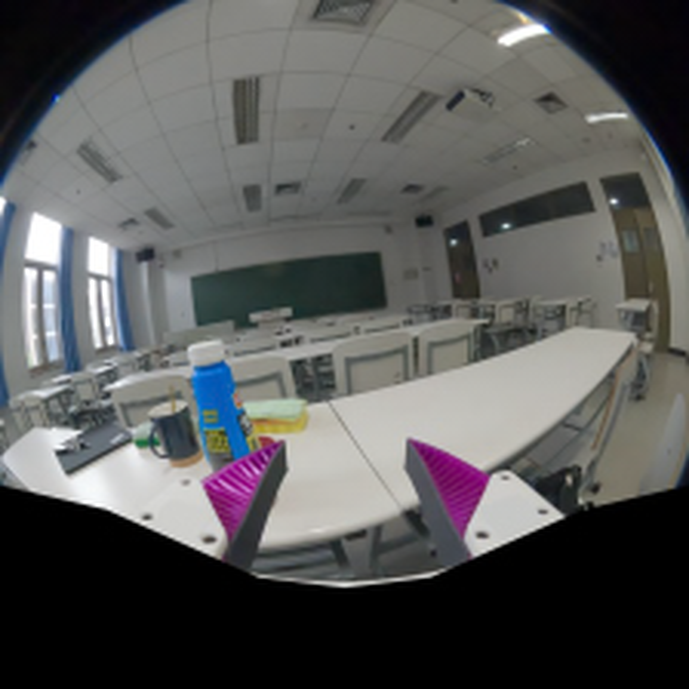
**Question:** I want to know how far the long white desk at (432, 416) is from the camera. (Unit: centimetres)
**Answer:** 45.9

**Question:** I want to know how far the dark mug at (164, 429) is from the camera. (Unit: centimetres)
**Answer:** 34.9

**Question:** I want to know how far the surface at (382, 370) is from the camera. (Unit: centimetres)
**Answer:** 139.8

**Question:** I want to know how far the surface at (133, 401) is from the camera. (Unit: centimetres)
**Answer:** 92.0

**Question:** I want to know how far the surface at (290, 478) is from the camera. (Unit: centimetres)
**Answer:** 33.2

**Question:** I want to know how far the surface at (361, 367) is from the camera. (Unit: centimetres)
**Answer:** 135.3

